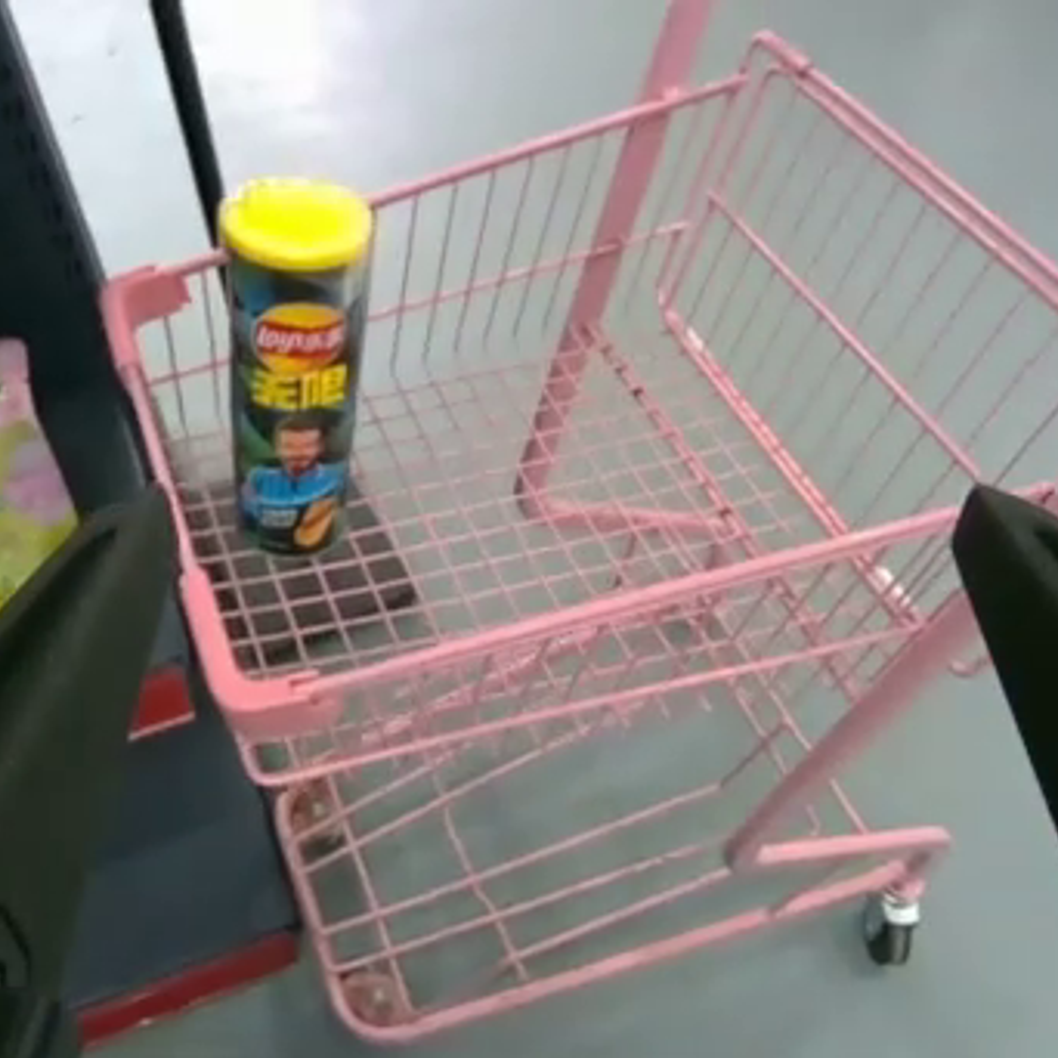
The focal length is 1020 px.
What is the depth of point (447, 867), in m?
1.058
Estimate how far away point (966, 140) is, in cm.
217.8
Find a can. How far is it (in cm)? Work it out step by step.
Position in the image: (295, 366)
Edges: (233, 368), (354, 368)
Span in the image = 354 - 233 = 121 px
Real span ≈ 5.8 cm
Depth = focal length · real span / span in the image = 1020 · 5.8 / 121 = 48.9 cm
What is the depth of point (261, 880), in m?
0.992
